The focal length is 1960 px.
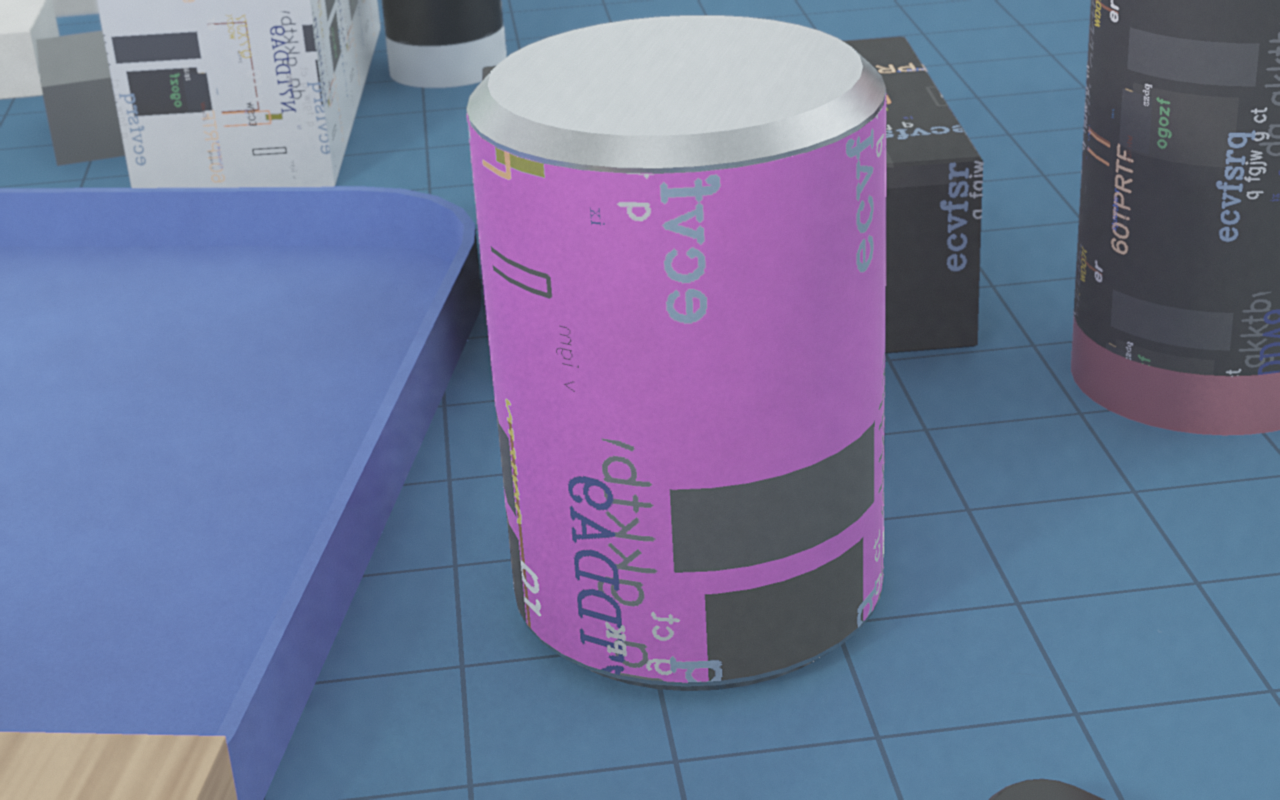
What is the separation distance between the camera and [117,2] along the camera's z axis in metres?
0.580

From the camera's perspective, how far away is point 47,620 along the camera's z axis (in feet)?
1.295

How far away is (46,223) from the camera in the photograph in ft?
1.863

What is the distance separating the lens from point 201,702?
0.367 meters

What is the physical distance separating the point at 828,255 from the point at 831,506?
5.0cm

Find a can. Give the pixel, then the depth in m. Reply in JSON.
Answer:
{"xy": [687, 342], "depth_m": 0.329}

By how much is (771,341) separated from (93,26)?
1.739 ft

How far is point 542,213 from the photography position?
0.327 m

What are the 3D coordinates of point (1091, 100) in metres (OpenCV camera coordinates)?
(0.100, -0.067, 0.436)

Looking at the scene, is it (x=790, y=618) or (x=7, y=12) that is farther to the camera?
(x=7, y=12)

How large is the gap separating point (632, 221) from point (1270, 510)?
0.172m

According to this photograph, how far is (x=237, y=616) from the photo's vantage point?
0.392 meters

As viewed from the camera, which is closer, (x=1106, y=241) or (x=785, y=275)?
(x=785, y=275)

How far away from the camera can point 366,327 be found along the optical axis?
51.0cm

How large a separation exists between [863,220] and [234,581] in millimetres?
155

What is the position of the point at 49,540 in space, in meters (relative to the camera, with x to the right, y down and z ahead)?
(-0.127, 0.030, 0.423)

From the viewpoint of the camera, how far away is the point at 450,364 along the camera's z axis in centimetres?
48.8
